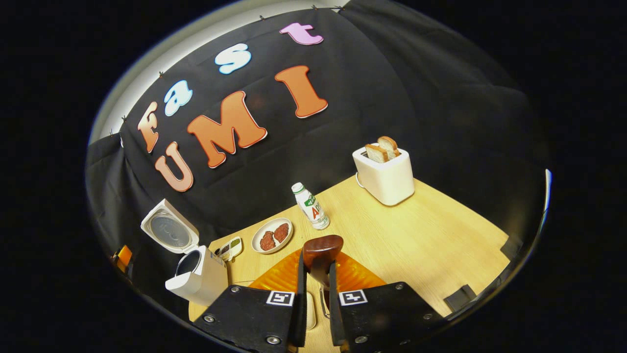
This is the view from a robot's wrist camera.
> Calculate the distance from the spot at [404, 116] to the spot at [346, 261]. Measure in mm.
864
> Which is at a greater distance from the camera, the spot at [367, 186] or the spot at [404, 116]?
spot at [404, 116]
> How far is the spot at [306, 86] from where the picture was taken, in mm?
597
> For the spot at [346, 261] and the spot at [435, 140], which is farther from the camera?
spot at [435, 140]
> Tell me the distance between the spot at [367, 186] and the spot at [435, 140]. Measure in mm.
509
